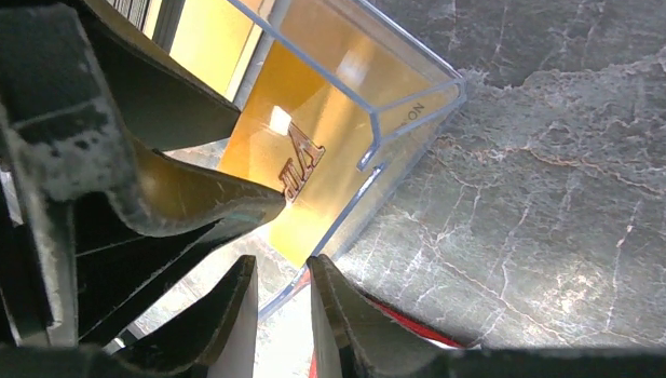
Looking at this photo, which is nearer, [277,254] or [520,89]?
[520,89]

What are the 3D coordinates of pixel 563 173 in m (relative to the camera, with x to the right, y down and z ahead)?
(0.066, -0.004, 0.141)

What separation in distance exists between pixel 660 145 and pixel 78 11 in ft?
0.472

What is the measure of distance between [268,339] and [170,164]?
16.7 centimetres

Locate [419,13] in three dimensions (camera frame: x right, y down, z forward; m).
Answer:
(0.026, -0.054, 0.150)

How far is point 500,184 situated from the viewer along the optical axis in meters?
0.152

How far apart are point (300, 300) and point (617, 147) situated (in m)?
0.139

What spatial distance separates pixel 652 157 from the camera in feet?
0.424

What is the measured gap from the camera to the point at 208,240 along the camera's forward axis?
13.5cm

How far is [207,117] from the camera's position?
154mm

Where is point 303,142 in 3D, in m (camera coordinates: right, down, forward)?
(-0.010, -0.015, 0.155)

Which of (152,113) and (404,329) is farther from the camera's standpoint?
(152,113)

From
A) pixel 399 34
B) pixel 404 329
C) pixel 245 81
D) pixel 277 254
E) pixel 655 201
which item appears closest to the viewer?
pixel 404 329

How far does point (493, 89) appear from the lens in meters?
0.145

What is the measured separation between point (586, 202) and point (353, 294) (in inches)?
3.10

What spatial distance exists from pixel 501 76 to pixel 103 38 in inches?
4.28

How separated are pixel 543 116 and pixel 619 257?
0.046 meters

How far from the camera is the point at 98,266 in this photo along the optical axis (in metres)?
0.110

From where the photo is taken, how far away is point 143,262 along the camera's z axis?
118 millimetres

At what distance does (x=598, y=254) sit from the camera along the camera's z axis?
0.143 m

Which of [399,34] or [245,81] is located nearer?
[399,34]

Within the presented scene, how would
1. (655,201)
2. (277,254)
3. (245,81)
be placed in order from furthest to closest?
(277,254), (245,81), (655,201)

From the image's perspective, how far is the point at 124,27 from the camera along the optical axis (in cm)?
11.8
